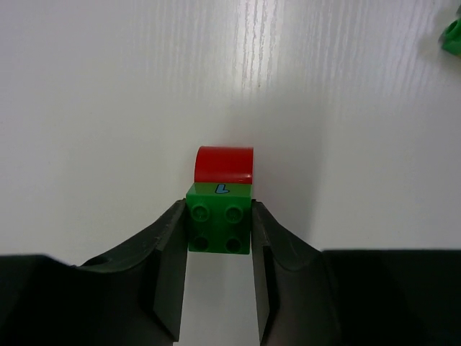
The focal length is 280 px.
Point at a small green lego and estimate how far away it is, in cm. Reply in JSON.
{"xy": [449, 45], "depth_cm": 15.8}
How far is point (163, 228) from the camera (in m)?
0.105
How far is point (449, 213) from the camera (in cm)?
18.4
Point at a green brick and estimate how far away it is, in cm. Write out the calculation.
Location: (220, 207)
Edge pixels: (217, 252), (219, 184)
Span in pixels = sqrt((219 - 217)^2 + (252 - 184)^2) = 68 px
Actual span: about 3.4 cm
Distance from the camera = focal length * actual span / span in pixels = 280 * 3.4 / 68 = 14.0 cm
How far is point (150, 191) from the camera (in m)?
0.201
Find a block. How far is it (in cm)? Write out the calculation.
Location: (227, 165)
Edge pixels: (195, 163), (252, 165)
Span in pixels = sqrt((252 - 195)^2 + (165 - 163)^2) = 57 px
Actual span: about 3.1 cm
Distance from the camera = focal length * actual span / span in pixels = 280 * 3.1 / 57 = 15.2 cm
